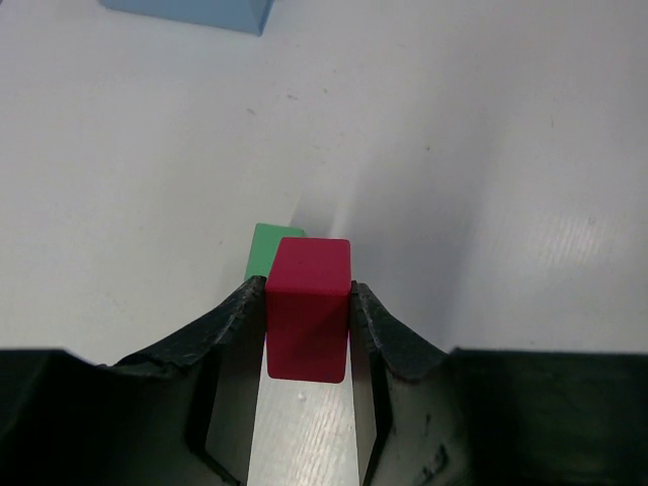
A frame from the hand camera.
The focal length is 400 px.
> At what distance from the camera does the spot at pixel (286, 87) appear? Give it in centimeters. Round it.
34 centimeters.
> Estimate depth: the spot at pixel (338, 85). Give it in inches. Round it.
13 inches.
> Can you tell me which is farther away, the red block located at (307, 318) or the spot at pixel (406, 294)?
The spot at pixel (406, 294).
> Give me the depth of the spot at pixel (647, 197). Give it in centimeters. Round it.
29 centimeters.
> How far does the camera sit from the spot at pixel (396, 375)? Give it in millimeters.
62 millimeters.
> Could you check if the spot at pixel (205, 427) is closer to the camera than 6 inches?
Yes.
